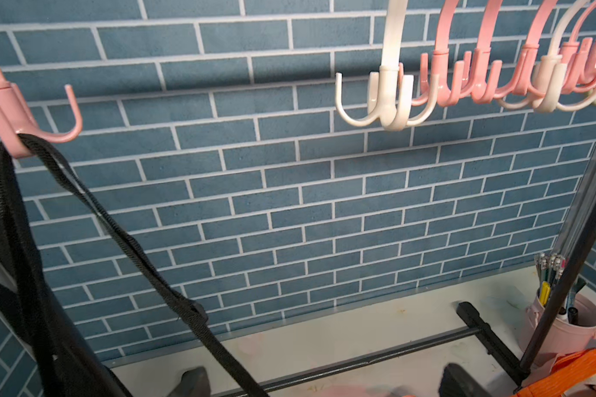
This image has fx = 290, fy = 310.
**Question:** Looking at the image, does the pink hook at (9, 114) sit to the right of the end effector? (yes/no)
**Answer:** no

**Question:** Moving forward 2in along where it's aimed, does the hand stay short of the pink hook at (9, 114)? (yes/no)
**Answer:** yes

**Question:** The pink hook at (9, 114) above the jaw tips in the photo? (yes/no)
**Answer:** yes

